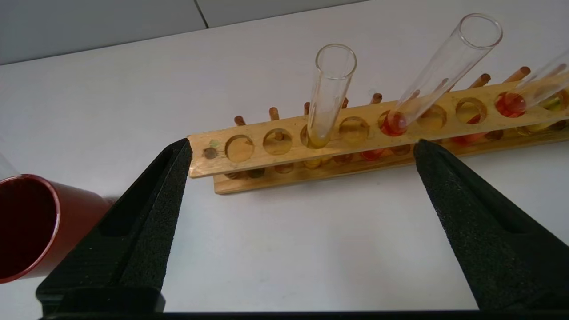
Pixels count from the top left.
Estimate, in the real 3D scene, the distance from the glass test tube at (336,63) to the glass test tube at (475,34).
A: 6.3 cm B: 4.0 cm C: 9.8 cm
A

